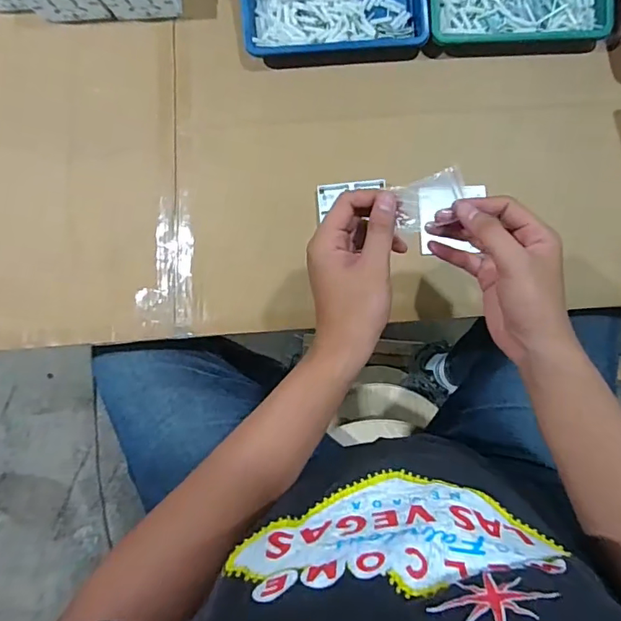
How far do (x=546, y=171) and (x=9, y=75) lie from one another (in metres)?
0.72

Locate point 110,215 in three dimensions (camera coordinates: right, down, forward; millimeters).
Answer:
(-251, -129, 649)

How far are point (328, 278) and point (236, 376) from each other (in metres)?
0.34

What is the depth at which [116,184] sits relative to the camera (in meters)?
0.65

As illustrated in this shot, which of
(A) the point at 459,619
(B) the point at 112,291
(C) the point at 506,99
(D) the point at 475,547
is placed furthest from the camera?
(B) the point at 112,291

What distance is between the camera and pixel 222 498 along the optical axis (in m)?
0.39

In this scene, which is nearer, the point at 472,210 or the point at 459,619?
the point at 459,619

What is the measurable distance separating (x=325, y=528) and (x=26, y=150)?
62.3 cm

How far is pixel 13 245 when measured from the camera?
0.68 meters

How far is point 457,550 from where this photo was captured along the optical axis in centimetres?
32.1

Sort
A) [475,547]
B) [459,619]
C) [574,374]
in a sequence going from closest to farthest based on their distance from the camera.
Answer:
[459,619] < [475,547] < [574,374]

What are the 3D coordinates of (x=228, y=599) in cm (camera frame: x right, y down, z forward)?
(-4.3, 16.2, 31.9)

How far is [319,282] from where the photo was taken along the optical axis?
385 millimetres

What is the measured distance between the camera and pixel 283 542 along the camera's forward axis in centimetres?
35.9

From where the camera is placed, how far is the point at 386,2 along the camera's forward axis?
56.8 cm

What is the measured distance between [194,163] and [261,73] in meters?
0.15

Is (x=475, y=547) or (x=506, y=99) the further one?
(x=506, y=99)

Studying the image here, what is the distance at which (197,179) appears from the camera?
0.63 m

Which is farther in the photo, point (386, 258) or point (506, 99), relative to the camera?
point (506, 99)

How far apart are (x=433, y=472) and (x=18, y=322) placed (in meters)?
0.52

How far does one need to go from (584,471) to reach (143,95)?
652mm

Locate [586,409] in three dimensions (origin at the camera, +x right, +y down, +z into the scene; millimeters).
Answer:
(217, 76, 367)

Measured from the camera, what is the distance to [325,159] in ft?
2.04
